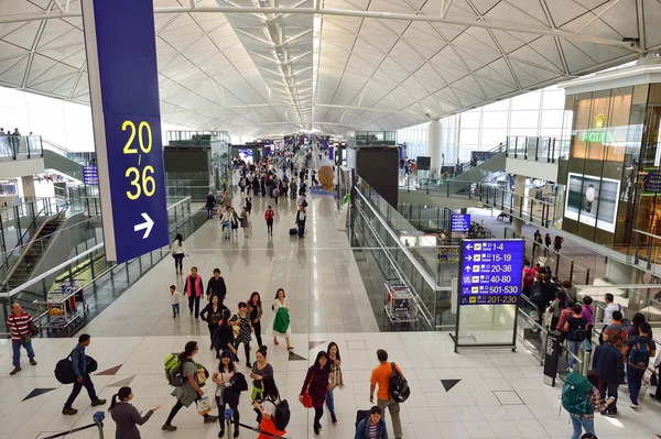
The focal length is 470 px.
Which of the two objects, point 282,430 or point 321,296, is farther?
point 321,296

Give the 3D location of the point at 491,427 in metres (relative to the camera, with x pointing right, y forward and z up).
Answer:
(2.29, 6.61, -2.96)

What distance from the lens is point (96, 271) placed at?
13.5 metres

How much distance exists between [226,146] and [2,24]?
66.0 ft

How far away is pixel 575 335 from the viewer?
807 centimetres

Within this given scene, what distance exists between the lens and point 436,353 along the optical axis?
8.96m

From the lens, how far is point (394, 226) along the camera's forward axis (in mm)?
14422

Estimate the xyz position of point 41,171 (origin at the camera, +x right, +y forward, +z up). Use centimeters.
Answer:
(-1453, 2341, 244)

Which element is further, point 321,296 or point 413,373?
point 321,296

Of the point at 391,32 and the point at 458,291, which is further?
the point at 391,32

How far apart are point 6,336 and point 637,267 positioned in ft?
52.3

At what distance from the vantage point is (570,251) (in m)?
22.9

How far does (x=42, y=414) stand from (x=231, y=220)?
12.7 m

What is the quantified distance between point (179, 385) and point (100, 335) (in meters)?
4.76

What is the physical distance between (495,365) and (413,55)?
25.9 m

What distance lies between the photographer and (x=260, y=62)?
123 feet

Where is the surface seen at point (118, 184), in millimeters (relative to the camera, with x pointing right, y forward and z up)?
(-1692, 3715, 281)

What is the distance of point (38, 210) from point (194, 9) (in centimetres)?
990

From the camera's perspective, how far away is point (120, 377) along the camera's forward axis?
8.09m

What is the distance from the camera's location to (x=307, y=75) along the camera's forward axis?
45.4 metres

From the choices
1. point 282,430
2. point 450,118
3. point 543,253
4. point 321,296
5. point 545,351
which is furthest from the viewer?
point 450,118

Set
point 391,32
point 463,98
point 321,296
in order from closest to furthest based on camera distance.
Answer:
1. point 321,296
2. point 391,32
3. point 463,98

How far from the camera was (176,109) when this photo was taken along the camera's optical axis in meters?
56.7
